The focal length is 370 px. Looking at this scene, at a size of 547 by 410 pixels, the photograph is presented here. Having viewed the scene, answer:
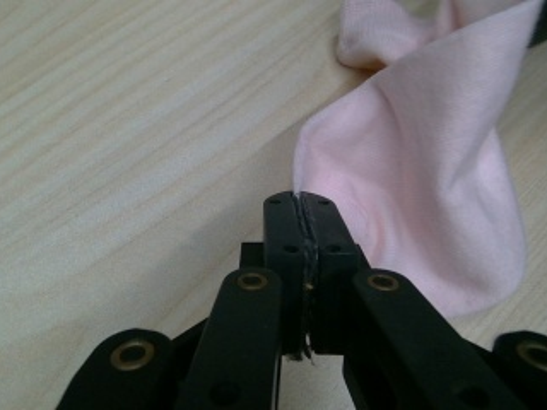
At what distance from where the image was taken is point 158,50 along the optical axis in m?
0.140

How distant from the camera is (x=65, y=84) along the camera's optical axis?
13.2 cm

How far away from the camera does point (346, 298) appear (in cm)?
7.3

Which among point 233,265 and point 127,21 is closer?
point 233,265

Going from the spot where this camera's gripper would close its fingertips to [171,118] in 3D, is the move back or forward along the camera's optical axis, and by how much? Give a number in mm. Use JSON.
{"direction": "forward", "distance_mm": 20}

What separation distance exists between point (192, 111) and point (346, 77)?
6.2 centimetres

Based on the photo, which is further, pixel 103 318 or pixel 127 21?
pixel 127 21

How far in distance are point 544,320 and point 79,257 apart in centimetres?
15.6

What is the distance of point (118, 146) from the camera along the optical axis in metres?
0.127

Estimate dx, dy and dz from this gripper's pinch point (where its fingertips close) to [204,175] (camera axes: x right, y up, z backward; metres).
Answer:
(-0.032, 0.017, -0.015)

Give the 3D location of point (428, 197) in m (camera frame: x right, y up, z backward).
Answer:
(0.042, 0.002, -0.101)

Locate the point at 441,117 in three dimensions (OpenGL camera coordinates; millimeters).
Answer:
(44, 23, -98)

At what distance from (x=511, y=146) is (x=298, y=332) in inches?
4.86

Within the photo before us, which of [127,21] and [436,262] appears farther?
[127,21]

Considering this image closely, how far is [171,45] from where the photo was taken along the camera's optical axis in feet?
0.465

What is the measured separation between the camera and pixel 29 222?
11.7 centimetres

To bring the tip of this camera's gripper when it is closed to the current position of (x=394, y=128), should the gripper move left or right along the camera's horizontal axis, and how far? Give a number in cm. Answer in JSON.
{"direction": "right", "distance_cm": 2.9}

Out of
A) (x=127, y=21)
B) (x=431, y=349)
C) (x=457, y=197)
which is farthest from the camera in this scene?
(x=127, y=21)

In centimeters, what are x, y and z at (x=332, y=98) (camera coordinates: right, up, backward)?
(2.3, 4.1, -14.3)

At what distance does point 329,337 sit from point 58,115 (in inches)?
4.63

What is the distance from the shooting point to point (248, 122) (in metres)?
0.136

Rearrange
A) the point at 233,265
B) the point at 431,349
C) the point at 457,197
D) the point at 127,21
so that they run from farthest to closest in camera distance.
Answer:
the point at 127,21
the point at 233,265
the point at 457,197
the point at 431,349

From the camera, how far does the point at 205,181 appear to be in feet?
0.418

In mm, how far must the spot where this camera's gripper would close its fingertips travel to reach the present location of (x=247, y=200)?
23

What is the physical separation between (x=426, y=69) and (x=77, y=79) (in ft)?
0.387

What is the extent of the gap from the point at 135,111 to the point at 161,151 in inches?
0.72

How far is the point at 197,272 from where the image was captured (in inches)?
4.66
